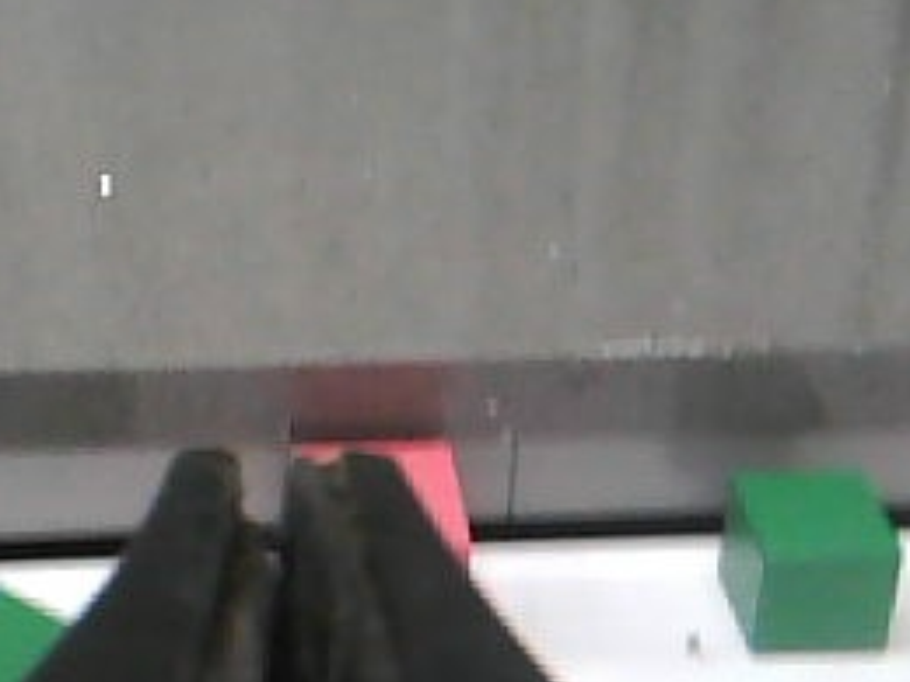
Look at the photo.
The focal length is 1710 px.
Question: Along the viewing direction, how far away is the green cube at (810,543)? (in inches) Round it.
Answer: 24

